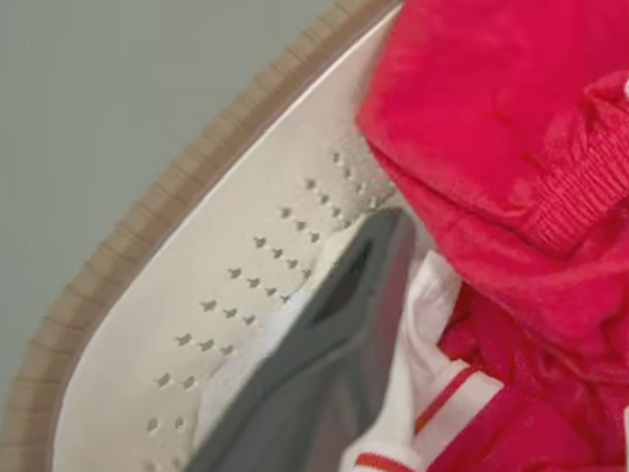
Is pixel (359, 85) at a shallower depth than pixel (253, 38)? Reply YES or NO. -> YES
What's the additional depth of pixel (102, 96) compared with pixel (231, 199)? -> 16 cm
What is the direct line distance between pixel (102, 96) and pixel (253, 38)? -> 8 cm
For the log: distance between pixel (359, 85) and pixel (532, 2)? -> 7 cm
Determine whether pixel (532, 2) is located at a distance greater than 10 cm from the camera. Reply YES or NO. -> YES
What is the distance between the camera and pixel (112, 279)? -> 22 cm
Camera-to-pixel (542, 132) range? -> 20 cm
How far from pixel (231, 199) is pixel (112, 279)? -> 4 cm
